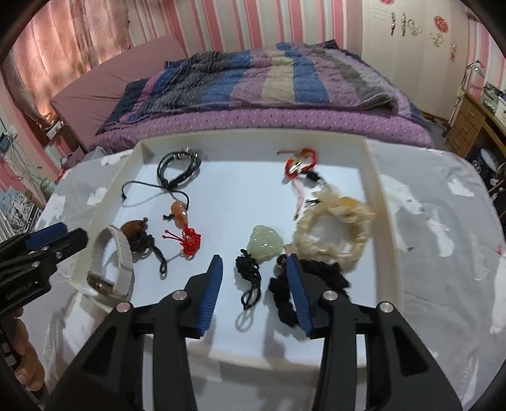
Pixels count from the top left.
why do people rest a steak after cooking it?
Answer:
resting lets the juices settle back into the meat so fewer run out when you cut it.
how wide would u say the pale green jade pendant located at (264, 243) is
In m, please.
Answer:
0.03
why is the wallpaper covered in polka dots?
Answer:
it isn't, the wallpaper has vertical stripes.
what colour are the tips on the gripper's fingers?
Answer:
they're blue.
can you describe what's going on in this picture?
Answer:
a gripper is held over a shallow tray of bracelets and corded pendants, which sits on a grey patterned cloth. behind it is a bedroom with a bed, a wardrobe and striped pink wallpaper.
